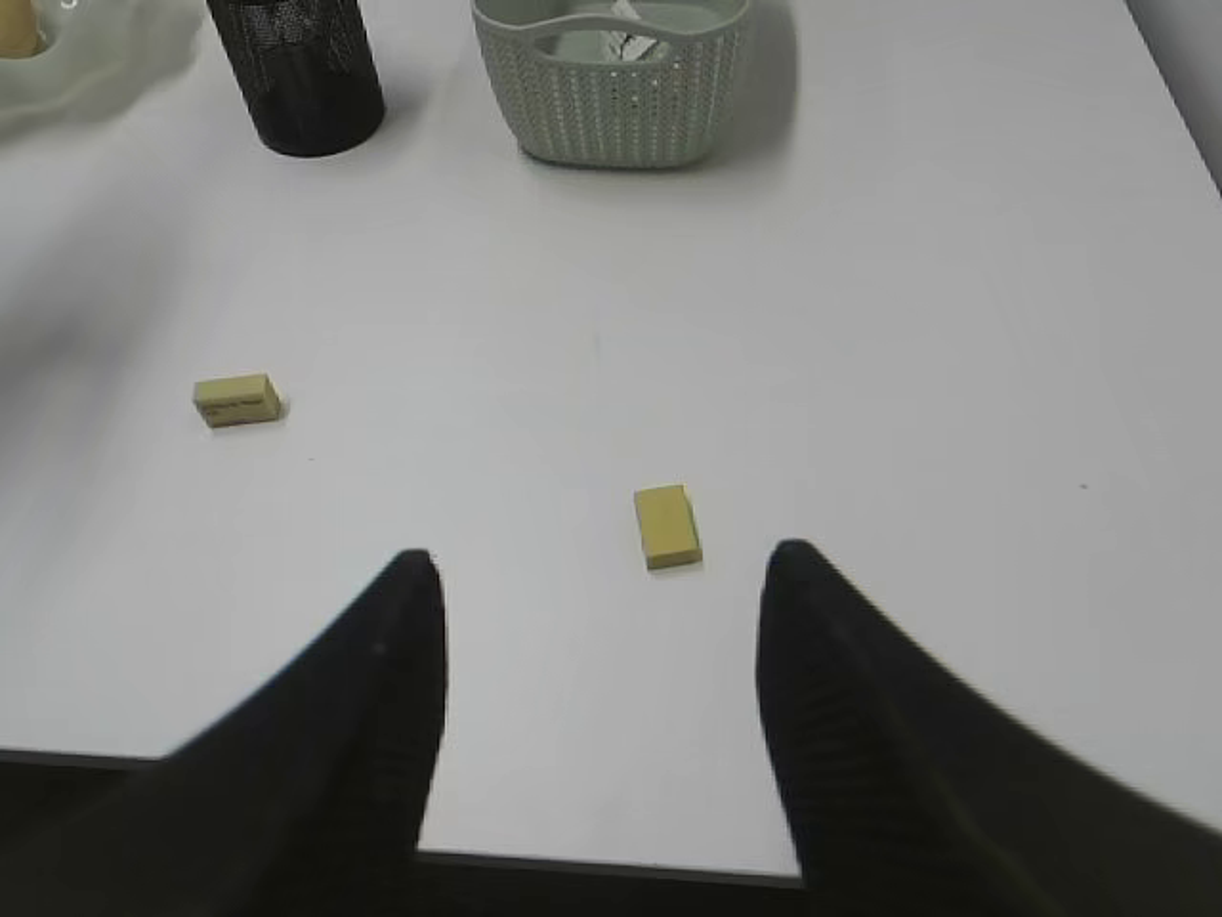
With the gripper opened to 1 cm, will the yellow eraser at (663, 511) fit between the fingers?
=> no
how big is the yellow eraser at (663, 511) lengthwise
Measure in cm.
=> 3.2
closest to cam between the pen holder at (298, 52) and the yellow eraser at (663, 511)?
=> yellow eraser
